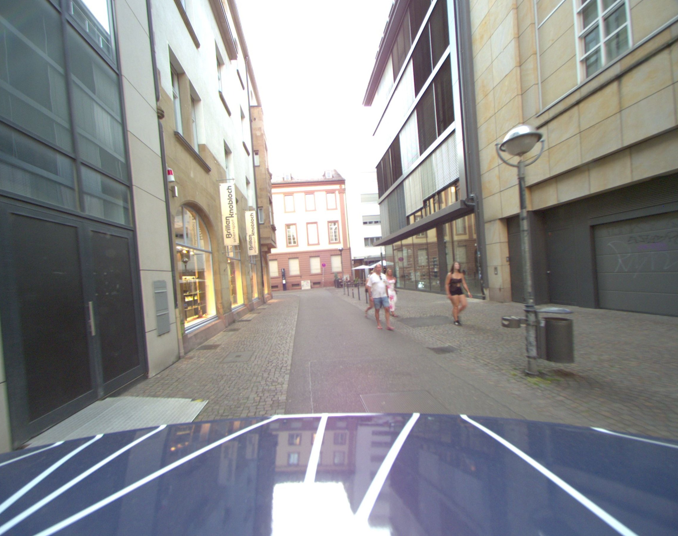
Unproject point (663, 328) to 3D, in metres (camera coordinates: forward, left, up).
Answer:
(5.96, -6.76, -1.27)

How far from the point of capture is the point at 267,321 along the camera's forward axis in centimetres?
1021

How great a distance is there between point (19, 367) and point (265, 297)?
14.6 m

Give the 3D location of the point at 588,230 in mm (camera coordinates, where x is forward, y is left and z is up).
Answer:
(7832, -6825, 1020)

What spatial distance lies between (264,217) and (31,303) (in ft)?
51.2

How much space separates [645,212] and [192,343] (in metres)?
10.9

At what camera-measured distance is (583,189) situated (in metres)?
7.49

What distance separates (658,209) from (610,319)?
266 cm

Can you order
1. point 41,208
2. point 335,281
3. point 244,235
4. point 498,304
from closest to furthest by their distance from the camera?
point 41,208 < point 498,304 < point 244,235 < point 335,281

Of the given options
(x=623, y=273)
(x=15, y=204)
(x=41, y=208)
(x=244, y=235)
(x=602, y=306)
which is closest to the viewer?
(x=15, y=204)

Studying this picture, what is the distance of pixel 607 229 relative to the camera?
7.50m

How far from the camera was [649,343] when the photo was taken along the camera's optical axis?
526 centimetres

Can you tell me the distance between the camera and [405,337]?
7.13 metres

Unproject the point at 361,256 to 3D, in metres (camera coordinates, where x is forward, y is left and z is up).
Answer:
(35.42, -2.83, 1.48)

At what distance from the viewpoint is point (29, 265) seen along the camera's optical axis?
252cm

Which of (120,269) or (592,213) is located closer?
(120,269)

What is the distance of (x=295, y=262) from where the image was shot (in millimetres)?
34541

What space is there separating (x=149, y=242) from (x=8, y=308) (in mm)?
2515

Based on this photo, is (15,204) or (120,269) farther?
(120,269)

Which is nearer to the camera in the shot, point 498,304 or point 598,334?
point 598,334

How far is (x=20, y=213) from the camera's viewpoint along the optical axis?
8.54ft

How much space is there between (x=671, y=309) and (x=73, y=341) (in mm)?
10912

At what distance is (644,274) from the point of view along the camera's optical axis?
6.74 meters
